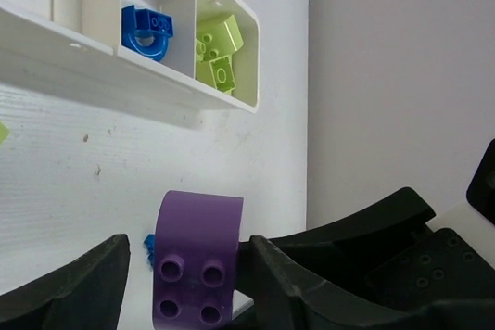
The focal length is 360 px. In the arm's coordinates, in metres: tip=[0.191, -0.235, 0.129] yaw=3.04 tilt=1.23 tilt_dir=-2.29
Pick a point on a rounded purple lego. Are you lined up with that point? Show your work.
Rounded purple lego: at (196, 236)
Spot straight below the gripper: (16, 229)
Gap right in the image ≈ -0.012 m, ignoring height (the point only appears right of the landing spot because of the viewpoint)
Gap up in the image ≈ 0.004 m
Image right, in the arm's axes = (cos(yaw), sin(yaw)) = (cos(3.04), sin(3.04)) = (-0.995, 0.101)
Image up, in the arm's axes = (-sin(yaw), cos(yaw)) = (-0.101, -0.995)
Move = gap right · image right + gap up · image up = -0.012 · (-0.995, 0.101) + 0.004 · (-0.101, -0.995) = (0.012, -0.005) m
New position = tip + move = (0.191, -0.235) + (0.012, -0.005) = (0.203, -0.240) m
Distance to move = √(0.012² + (-0.005)²) = 0.013 m
Lined up (within 0.02 m)? 0.013 < 0.02, so yes
